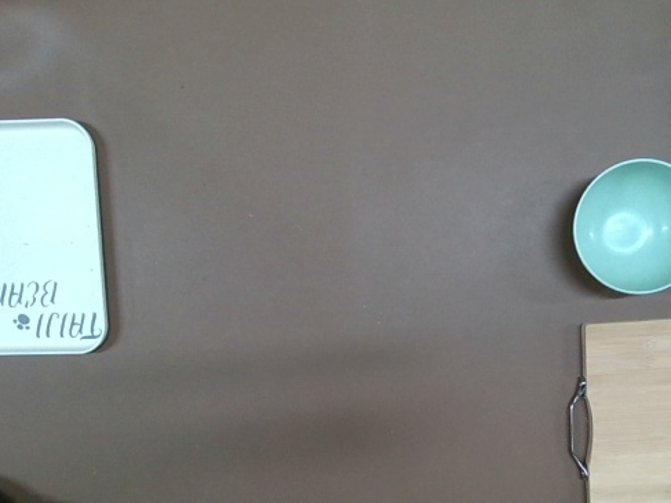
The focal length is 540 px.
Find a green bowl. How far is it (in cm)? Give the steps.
Position in the image: (642, 212)
Opposite edges: (641, 159), (641, 292)
Size in pixels = 292 - 159 = 133 px
Actual size ≈ 13.4 cm
Distance from the camera = focal length * actual size / size in pixels = 540 * 13.4 / 133 = 54.4 cm
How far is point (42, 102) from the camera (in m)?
0.60
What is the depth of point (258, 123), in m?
0.59
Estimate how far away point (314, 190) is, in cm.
59.3
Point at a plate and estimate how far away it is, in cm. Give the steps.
Position in the image: (33, 233)
Opposite edges: (35, 120), (35, 353)
Size in pixels = 353 - 120 = 233 px
Actual size ≈ 26.9 cm
Distance from the camera = focal length * actual size / size in pixels = 540 * 26.9 / 233 = 62.3 cm
